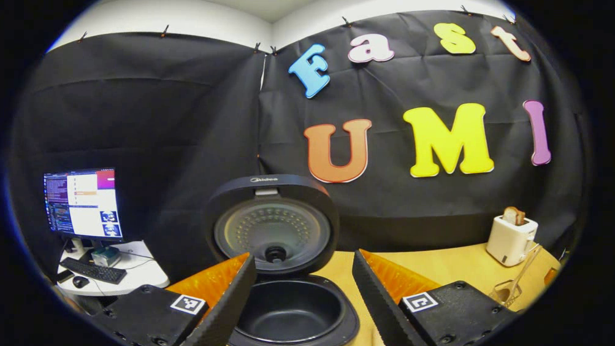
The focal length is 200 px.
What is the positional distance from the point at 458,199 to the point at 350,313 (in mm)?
574

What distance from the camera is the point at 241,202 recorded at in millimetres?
246

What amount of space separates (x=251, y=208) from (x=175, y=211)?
2.379 ft

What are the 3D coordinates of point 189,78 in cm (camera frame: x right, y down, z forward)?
(-57.4, -52.7, 71.9)

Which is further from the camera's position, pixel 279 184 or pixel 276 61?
pixel 276 61

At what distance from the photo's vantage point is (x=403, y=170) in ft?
2.086

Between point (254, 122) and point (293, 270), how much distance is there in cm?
86.9

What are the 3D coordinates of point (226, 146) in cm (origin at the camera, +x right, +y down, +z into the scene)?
(-38.9, -14.3, 87.3)

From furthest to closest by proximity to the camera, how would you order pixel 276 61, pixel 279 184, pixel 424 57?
1. pixel 276 61
2. pixel 424 57
3. pixel 279 184

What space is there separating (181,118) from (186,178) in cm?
32.0

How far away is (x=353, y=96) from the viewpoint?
2.444 feet

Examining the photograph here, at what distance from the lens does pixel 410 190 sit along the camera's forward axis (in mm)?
621

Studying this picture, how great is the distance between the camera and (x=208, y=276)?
0.095 metres

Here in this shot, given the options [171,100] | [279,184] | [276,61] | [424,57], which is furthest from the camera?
[276,61]

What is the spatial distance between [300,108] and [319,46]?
16.09 inches

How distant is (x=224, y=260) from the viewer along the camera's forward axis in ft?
0.913

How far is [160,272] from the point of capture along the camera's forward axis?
42.3 cm

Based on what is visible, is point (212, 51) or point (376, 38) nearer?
point (376, 38)

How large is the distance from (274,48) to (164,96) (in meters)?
0.785

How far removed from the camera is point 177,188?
0.748m

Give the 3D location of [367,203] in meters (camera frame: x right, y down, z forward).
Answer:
(0.226, 0.130, 0.700)

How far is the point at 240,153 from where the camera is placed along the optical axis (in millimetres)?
916
